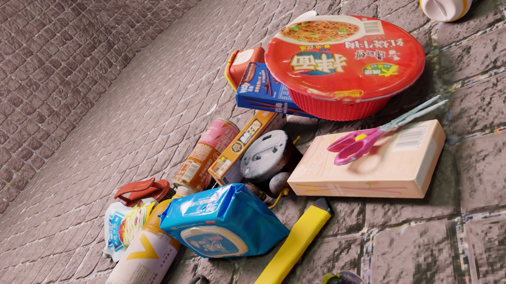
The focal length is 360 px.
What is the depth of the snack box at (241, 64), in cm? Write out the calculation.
Endpoints: (261, 46), (227, 81)
Physical span ≈ 10.6 cm
Span in the image = √((261 − 227)² + (81 − 46)²) = 49 px
Depth = focal length × physical span ÷ span in the image = 360 × 10.6 ÷ 49 = 77.9 cm
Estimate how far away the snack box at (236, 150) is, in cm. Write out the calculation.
Endpoints: (280, 113), (219, 185)
Physical span ≈ 14.6 cm
Span in the image = √((280 − 219)² + (185 − 113)²) = 94 px
Depth = focal length × physical span ÷ span in the image = 360 × 14.6 ÷ 94 = 55.9 cm
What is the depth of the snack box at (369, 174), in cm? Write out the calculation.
Endpoints: (301, 159), (438, 159)
Physical span ≈ 15.1 cm
Span in the image = 438 − 301 = 137 px
Depth = focal length × physical span ÷ span in the image = 360 × 15.1 ÷ 137 = 39.7 cm
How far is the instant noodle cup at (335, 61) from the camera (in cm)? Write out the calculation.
Endpoints: (265, 61), (425, 61)
Physical span ≈ 20.8 cm
Span in the image = 425 − 265 = 160 px
Depth = focal length × physical span ÷ span in the image = 360 × 20.8 ÷ 160 = 46.8 cm
